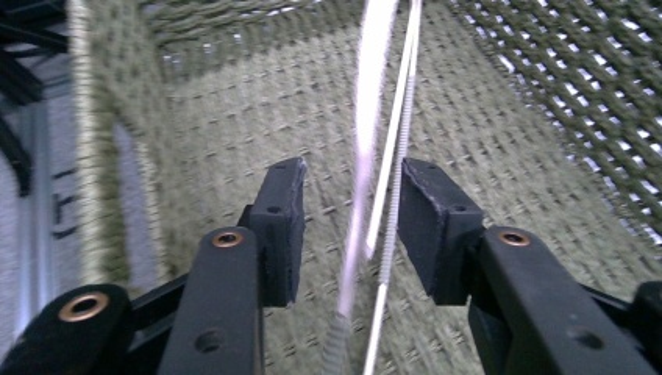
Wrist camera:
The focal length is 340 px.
**Question:** Which is further into the scene, the spot at pixel (586, 46) or the spot at pixel (283, 224)? Tell me briefly.
**Answer:** the spot at pixel (586, 46)

**Question:** How much distance lies between the spot at pixel (422, 64) and the spot at pixel (128, 203), point to point? Tell me briefly.
**Answer:** approx 229 millimetres

**Question:** how much deeper in the frame is the spot at pixel (422, 64) than the spot at pixel (128, 203)
Tell me briefly.
**Answer:** The spot at pixel (422, 64) is farther by 137 millimetres.

**Question:** At what distance from the camera does the spot at pixel (241, 136) appear? Tell me briefly.
**Answer:** The camera is 244 millimetres from the spot at pixel (241, 136).

**Question:** Depth to the spot at pixel (498, 89), please. Tell me briefly.
**Answer:** That's 255 millimetres.

**Question:** What is the distance between the spot at pixel (586, 46) and the spot at pixel (553, 71), measured point to point? Tell me briefly.
**Answer:** I'd say 27 millimetres.

